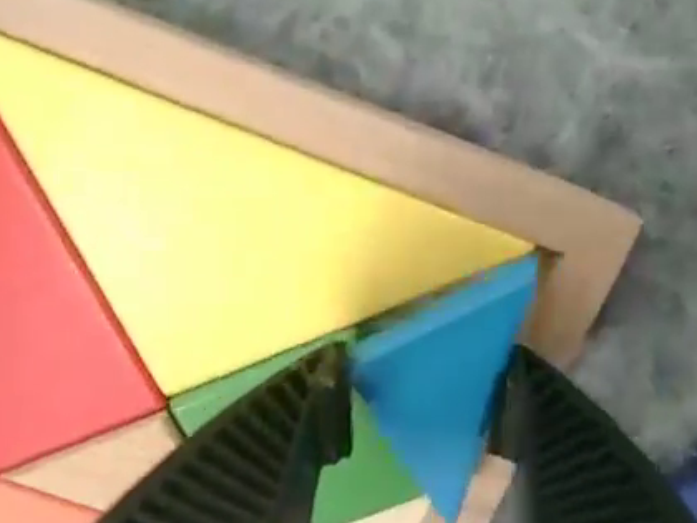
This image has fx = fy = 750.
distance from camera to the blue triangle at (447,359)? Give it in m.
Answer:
Roughly 0.117 m
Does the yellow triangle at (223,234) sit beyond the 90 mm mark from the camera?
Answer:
Yes
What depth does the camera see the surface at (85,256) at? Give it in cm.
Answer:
Roughly 12.6 cm
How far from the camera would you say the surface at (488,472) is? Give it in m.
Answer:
Roughly 0.137 m
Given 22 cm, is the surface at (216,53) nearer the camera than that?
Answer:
Yes
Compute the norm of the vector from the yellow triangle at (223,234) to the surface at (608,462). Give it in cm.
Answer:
Roughly 6.7 cm
